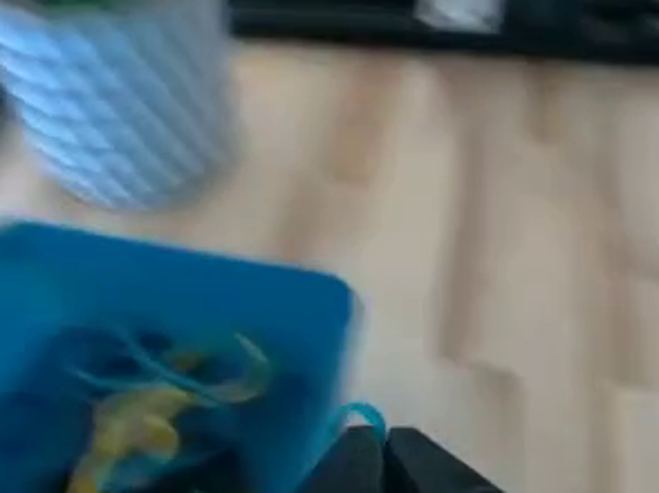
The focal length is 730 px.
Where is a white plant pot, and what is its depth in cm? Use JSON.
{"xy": [110, 70], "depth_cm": 36.9}
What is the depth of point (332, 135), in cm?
47.4
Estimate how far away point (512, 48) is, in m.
0.513
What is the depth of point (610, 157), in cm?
44.7
